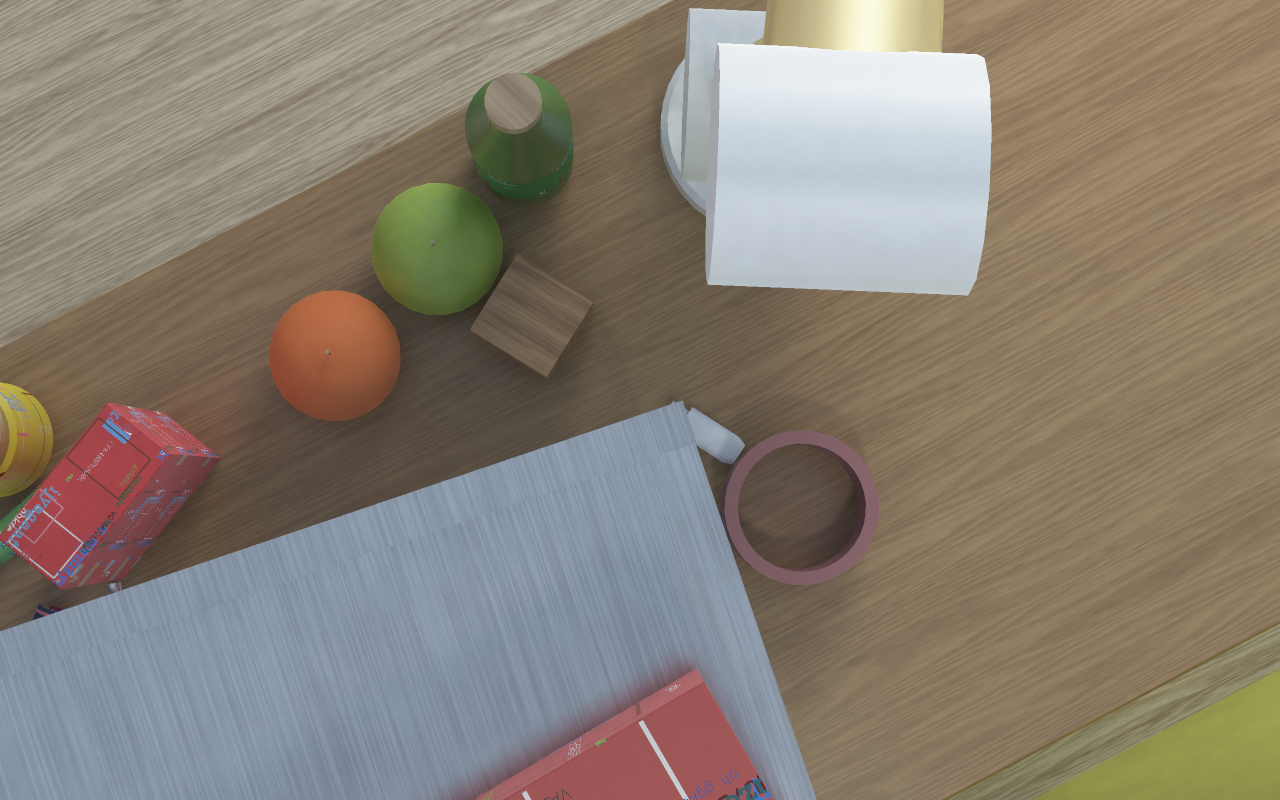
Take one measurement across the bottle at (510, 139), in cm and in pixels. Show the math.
Physical size ≈ 5.8 cm
Opposite edges: (467, 142), (572, 136)
Size in the image = √((572 - 467)² + (142 - 136)²) = 105 px
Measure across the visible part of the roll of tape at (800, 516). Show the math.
Physical size ≈ 9.1 cm
Opposite edges: (800, 430), (800, 584)
Size in the image = 584 - 430 = 154 px
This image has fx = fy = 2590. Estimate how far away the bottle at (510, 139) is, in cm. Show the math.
Depth = focal length × physical size / size in the image = 2590 × 5.8 / 105 = 143.1 cm
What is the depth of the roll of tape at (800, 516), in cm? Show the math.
Depth = focal length × physical size / size in the image = 2590 × 9.1 / 154 = 153.0 cm
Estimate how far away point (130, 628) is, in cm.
98.5
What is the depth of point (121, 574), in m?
1.551
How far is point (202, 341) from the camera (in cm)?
157.8
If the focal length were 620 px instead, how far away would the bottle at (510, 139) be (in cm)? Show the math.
Depth = focal length × physical size / size in the image = 620 × 5.8 / 105 = 34.2 cm
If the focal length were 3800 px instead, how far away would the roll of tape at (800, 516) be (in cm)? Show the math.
Depth = focal length × physical size / size in the image = 3800 × 9.1 / 154 = 224.5 cm
